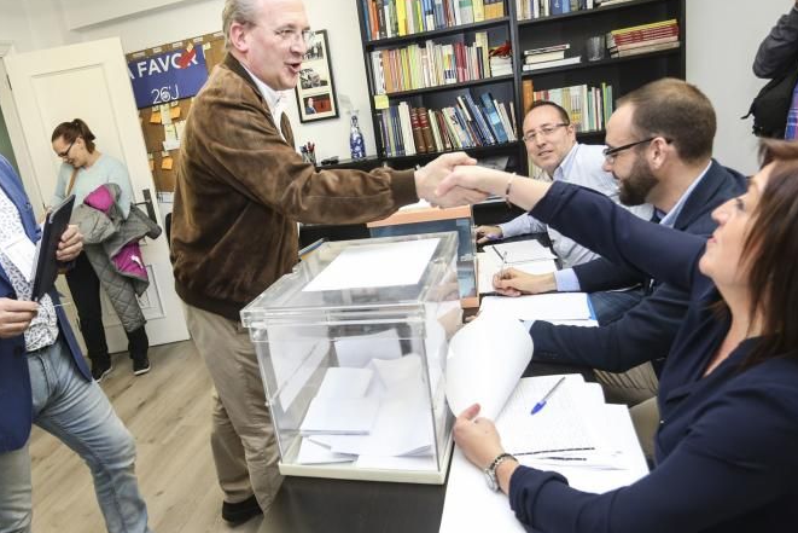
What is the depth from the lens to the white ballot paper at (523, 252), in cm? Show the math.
Edges: (483, 251), (552, 252)
Actual size across the view ≈ 25.9 cm
Size in pixels = √((552 − 483)² + (252 − 251)²) = 69 px
Focal length ≈ 600 px
Depth = focal length × actual size ÷ size in pixels = 600 × 25.9 ÷ 69 = 225.2 cm
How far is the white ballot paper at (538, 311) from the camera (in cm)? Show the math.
Edges: (478, 309), (592, 309)
Actual size across the view ≈ 29.4 cm
Size in pixels = 592 − 478 = 114 px
Depth = focal length × actual size ÷ size in pixels = 600 × 29.4 ÷ 114 = 154.7 cm
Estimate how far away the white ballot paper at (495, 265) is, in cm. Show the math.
Edges: (477, 284), (554, 258)
Actual size across the view ≈ 27.4 cm
Size in pixels = √((554 − 477)² + (284 − 258)²) = 81 px
Depth = focal length × actual size ÷ size in pixels = 600 × 27.4 ÷ 81 = 203.0 cm
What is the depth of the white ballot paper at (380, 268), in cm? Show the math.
Edges: (304, 289), (438, 239)
Actual size across the view ≈ 26.9 cm
Size in pixels = √((438 − 304)² + (289 − 239)²) = 143 px
Depth = focal length × actual size ÷ size in pixels = 600 × 26.9 ÷ 143 = 112.9 cm
